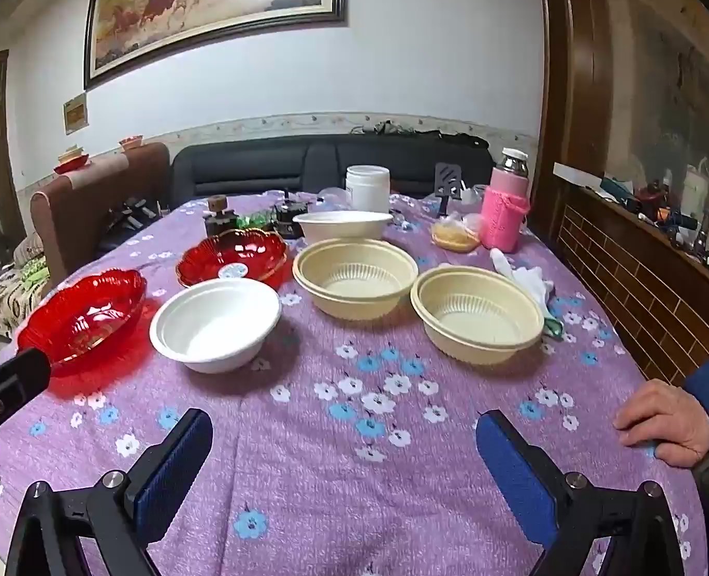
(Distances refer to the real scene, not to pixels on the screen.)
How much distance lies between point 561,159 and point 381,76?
1.04m

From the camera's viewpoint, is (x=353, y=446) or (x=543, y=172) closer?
(x=353, y=446)

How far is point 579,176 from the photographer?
1080mm

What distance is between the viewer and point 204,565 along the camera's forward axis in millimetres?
124

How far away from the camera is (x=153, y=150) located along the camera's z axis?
1532mm

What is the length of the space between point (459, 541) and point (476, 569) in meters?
0.03

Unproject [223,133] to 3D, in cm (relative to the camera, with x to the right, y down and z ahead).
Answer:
(-78.2, -96.5, 167.2)

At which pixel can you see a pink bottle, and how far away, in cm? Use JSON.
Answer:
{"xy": [504, 209], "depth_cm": 49.3}

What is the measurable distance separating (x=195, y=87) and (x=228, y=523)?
7.064ft

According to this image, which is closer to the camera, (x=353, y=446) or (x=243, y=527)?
(x=243, y=527)

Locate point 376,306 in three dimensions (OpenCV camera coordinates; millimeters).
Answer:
(22, 18, 322)

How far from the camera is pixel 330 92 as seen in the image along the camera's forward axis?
1.56 m

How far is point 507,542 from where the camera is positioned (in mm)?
143

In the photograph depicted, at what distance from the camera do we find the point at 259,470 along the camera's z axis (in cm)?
19.4

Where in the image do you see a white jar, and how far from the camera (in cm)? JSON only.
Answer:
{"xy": [367, 186], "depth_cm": 57.0}

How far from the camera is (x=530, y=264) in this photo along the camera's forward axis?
0.49 metres

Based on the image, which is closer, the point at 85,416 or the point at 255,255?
the point at 85,416

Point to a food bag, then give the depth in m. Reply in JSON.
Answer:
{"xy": [455, 235], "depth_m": 0.525}

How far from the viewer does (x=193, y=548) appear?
0.13 meters

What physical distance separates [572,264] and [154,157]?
7.454 feet
